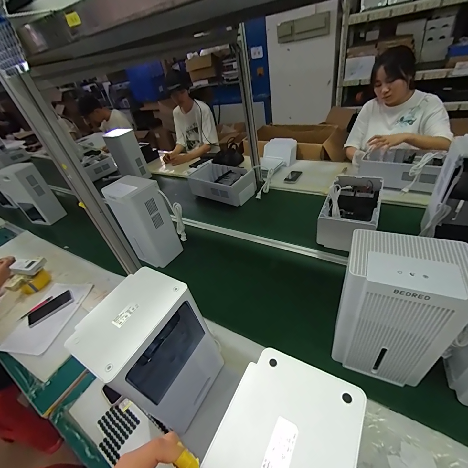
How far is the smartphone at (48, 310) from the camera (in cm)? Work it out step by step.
Edges: (28, 321), (71, 294)
Physical size parallel to the image plane ≈ 20.5 cm
Size in the image = √((71 - 28)² + (321 - 294)²) = 51 px
Focal length ≈ 250 px
Distance from the camera = focal length · physical size / size in the image = 250 · 20.5 / 51 = 100.5 cm
